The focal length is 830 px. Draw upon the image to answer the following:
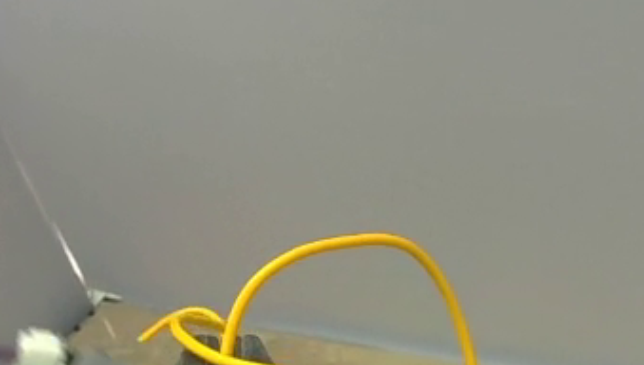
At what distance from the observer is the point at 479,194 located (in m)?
0.68

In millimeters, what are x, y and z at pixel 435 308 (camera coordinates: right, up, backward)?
(105, -119, -782)

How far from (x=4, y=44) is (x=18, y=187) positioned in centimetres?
20.1

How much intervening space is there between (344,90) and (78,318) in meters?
0.58

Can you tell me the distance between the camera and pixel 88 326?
1.01 meters

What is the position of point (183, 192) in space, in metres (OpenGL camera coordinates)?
(-0.147, -0.012, -0.862)

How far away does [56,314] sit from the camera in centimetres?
104.4

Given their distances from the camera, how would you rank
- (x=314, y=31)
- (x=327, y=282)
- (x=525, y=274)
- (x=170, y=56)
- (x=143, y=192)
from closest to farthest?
1. (x=314, y=31)
2. (x=525, y=274)
3. (x=170, y=56)
4. (x=327, y=282)
5. (x=143, y=192)

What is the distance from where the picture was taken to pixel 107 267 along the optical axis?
3.360ft

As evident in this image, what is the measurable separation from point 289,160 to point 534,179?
8.70 inches

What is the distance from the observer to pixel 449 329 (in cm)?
79.0

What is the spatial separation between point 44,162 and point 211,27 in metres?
0.35

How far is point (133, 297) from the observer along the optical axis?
1.03 metres

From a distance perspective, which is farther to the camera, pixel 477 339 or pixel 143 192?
pixel 143 192

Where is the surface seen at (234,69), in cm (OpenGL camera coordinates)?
(-7.7, 9.7, -72.4)

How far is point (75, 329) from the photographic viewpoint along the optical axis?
1.03m

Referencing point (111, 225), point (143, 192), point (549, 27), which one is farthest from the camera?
point (111, 225)

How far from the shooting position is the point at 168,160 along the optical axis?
2.763 ft

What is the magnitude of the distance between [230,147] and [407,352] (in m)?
0.27

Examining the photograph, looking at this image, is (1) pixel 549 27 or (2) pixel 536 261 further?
(2) pixel 536 261

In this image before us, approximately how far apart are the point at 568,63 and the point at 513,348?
29.3 centimetres

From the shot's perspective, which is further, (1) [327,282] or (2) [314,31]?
(1) [327,282]

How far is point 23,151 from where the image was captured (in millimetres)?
959
